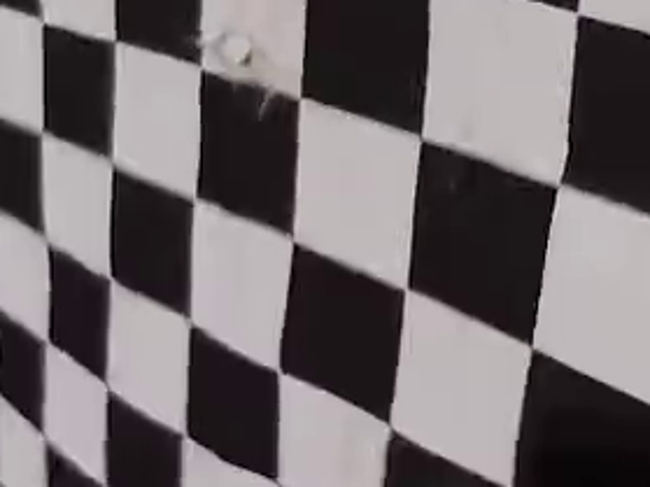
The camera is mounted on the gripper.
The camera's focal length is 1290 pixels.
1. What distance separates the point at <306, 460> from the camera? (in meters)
0.182 m, roughly.
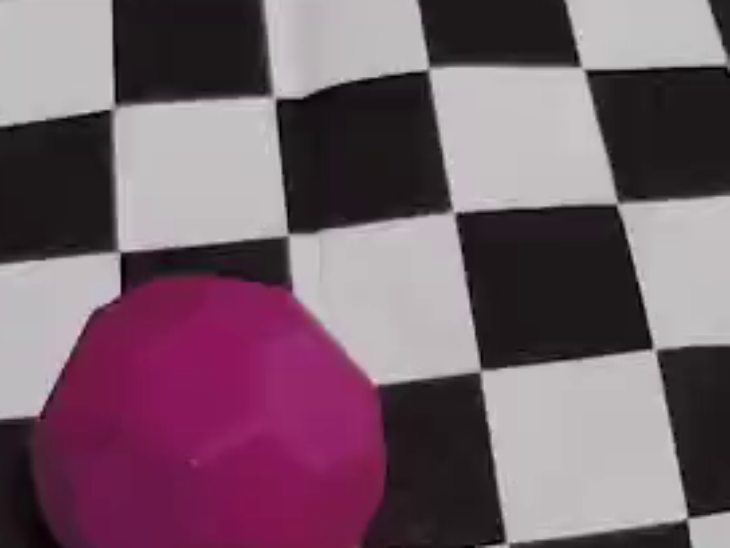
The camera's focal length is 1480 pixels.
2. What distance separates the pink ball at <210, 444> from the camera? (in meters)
0.127 m, roughly.
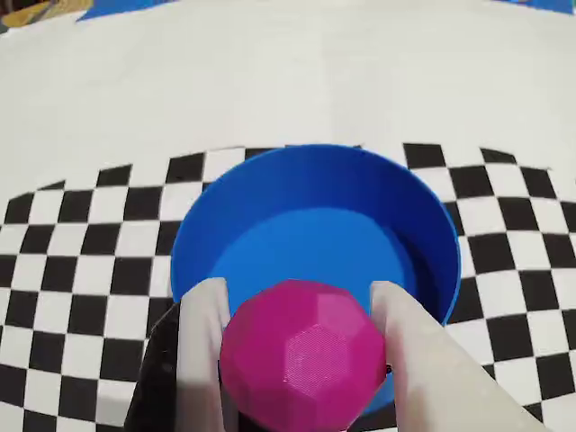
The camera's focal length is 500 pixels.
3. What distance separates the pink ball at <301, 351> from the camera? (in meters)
0.086 m, roughly.
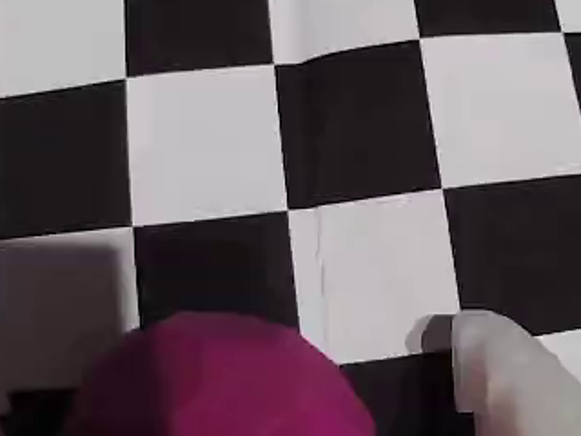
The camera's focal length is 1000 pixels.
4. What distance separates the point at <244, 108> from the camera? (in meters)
0.130 m, roughly.
